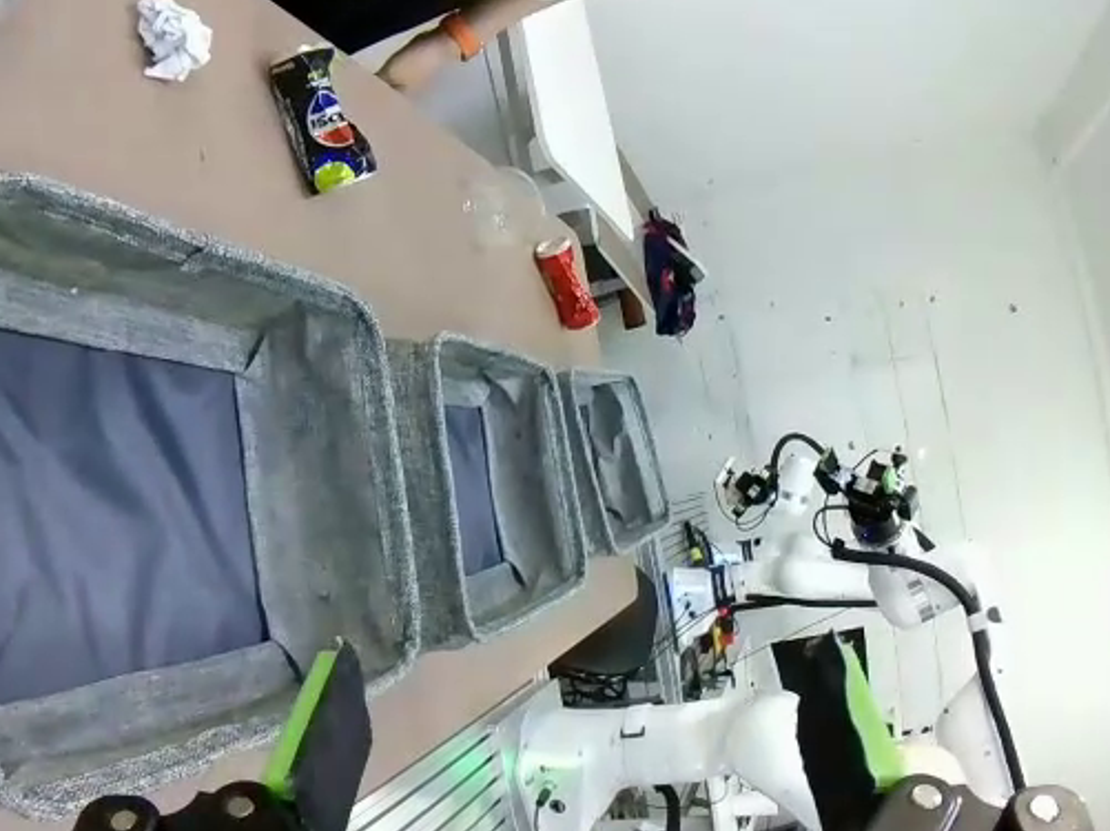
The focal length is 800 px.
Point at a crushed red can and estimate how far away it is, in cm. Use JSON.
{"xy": [579, 313], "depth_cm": 110.0}
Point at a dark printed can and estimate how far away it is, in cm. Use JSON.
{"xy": [333, 151], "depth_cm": 54.3}
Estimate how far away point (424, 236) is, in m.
0.744
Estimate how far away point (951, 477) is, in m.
3.424
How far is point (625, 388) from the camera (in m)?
1.108
